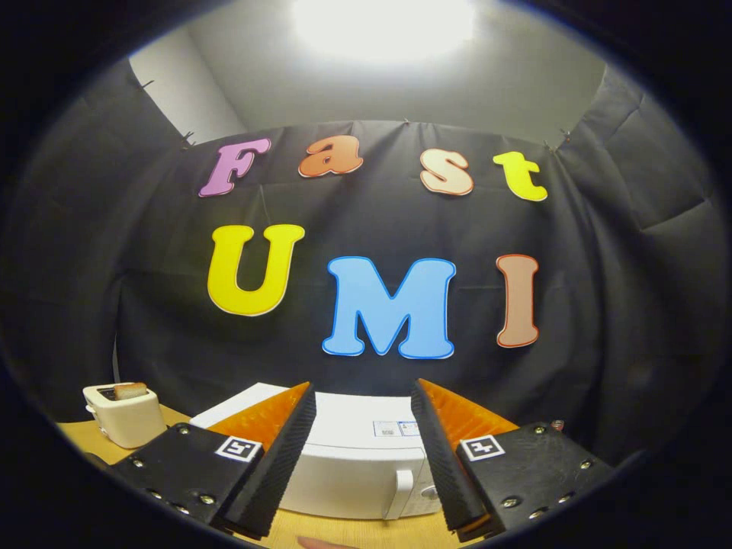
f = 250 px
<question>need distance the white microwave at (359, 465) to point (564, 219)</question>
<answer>38.9 inches.</answer>
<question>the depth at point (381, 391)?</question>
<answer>21.8 inches.</answer>
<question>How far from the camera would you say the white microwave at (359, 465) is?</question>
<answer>8.9 inches.</answer>
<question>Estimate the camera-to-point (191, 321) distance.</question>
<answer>23.7 inches.</answer>
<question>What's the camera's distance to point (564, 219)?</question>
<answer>26.2 inches.</answer>
